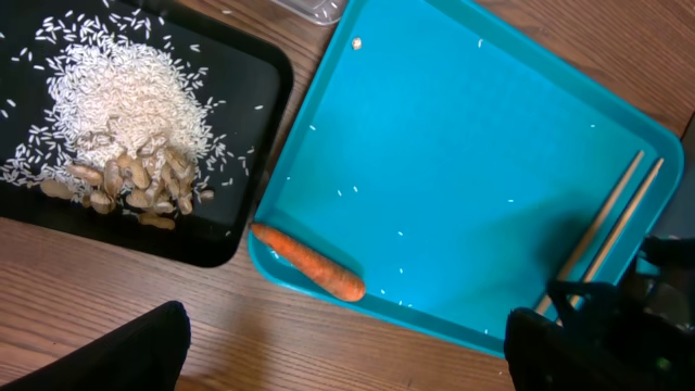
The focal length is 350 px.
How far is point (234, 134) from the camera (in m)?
0.30
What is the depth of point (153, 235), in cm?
30.5
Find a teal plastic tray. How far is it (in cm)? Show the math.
Position in the image: (462, 148)
Endpoints: (409, 327), (534, 44)
Apparent span = √((534 − 409)² + (327 − 44)²) = 309 px
Real span ≈ 30.1 cm
Depth = focal length × real span ÷ apparent span = 350 × 30.1 ÷ 309 = 34.1 cm
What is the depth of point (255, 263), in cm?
32.0
